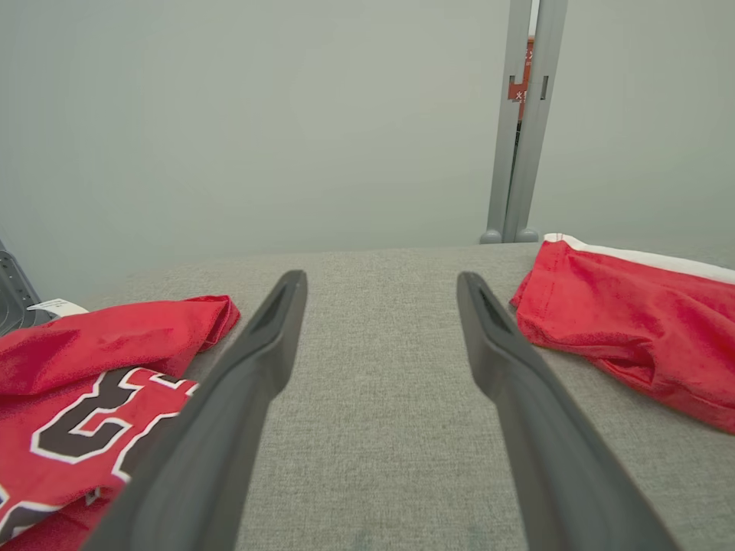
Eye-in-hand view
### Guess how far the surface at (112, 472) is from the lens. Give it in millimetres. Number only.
154

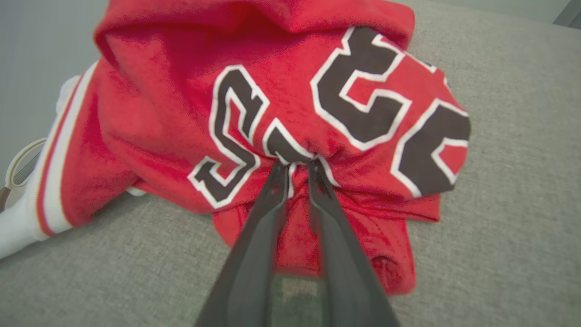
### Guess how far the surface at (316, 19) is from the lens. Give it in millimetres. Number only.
93

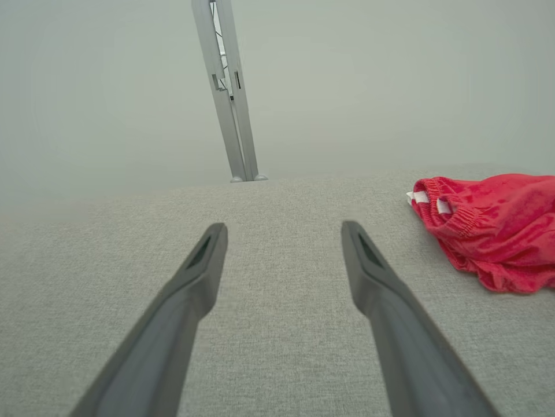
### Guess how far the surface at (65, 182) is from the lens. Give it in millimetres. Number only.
836

